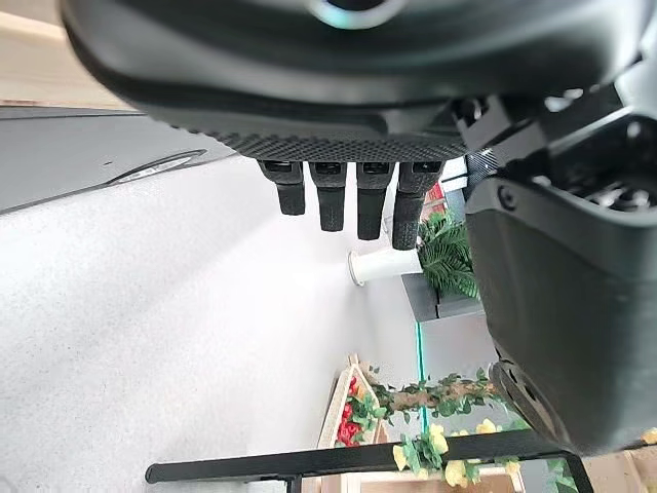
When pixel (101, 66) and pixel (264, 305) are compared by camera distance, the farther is pixel (264, 305).
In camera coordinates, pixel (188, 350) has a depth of 736 mm.
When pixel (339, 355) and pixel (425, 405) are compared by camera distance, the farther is pixel (339, 355).
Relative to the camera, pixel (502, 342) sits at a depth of 75 mm.
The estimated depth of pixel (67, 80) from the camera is 159 mm.
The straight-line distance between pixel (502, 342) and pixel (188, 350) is 802 mm.
